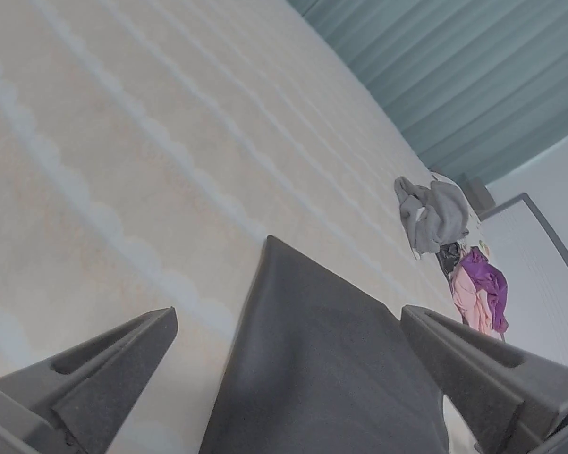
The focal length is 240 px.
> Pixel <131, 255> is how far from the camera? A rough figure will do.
12 centimeters.
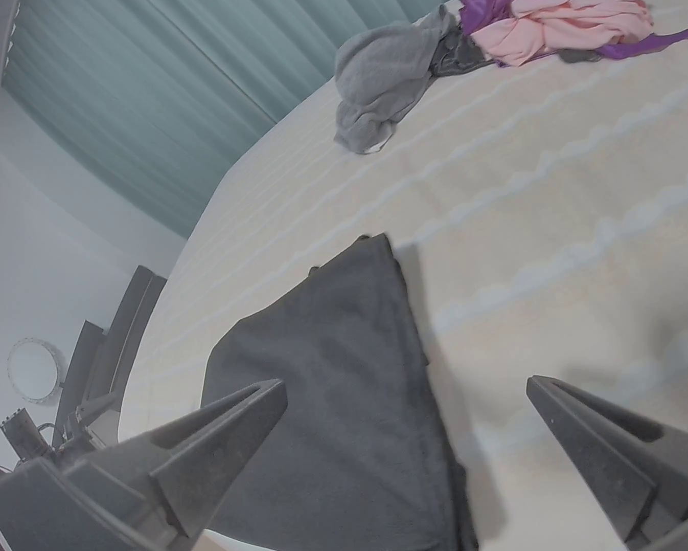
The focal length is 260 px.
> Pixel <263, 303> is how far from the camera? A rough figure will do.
34 centimeters.
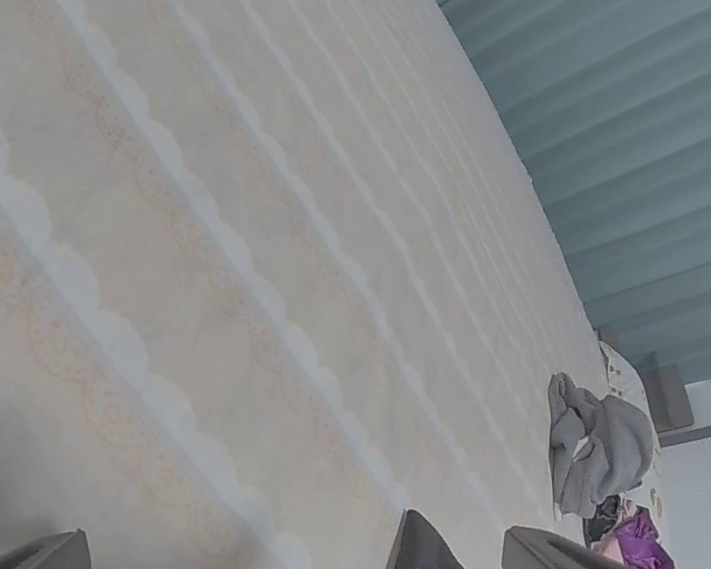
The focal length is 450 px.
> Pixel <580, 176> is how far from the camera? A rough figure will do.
148 centimeters.
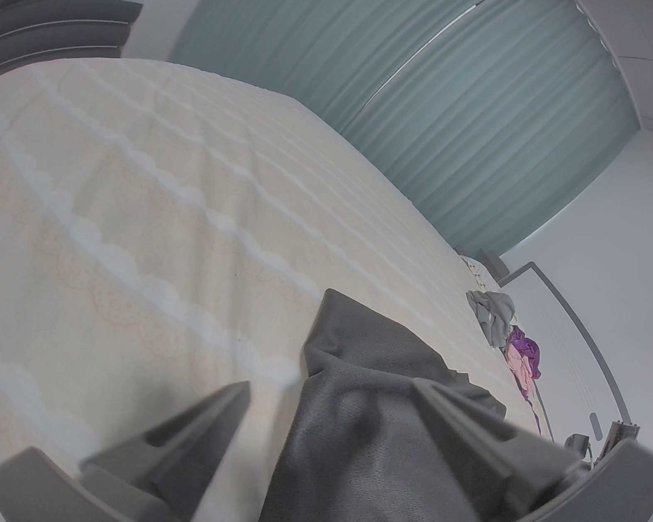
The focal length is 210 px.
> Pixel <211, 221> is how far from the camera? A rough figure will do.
14 centimeters.
